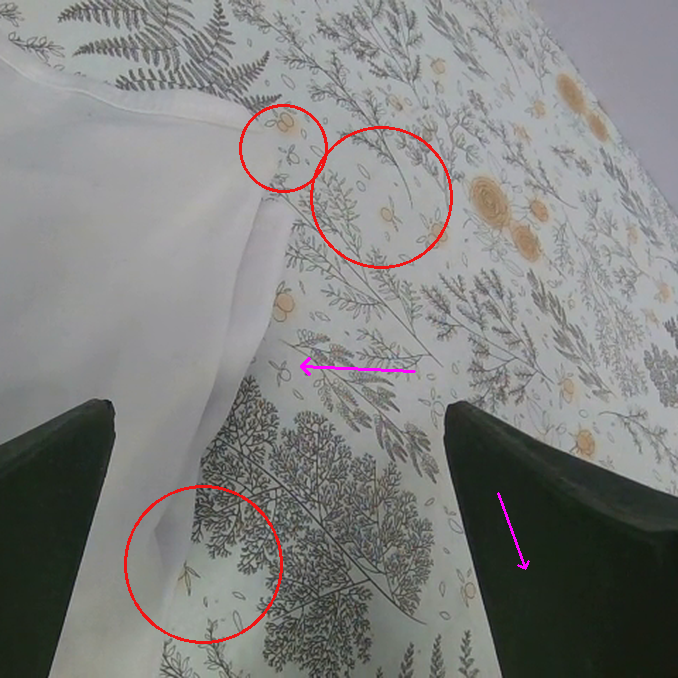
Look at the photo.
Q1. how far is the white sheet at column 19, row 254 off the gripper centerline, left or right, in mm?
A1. 91 to the left

